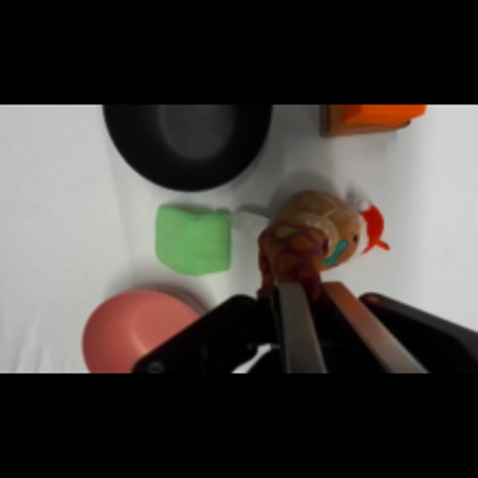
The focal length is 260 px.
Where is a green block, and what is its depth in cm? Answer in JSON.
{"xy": [190, 242], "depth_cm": 31.2}
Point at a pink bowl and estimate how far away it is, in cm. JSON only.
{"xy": [126, 327], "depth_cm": 37.9}
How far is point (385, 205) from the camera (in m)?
0.335
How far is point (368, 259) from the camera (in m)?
0.351
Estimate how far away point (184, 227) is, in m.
0.308
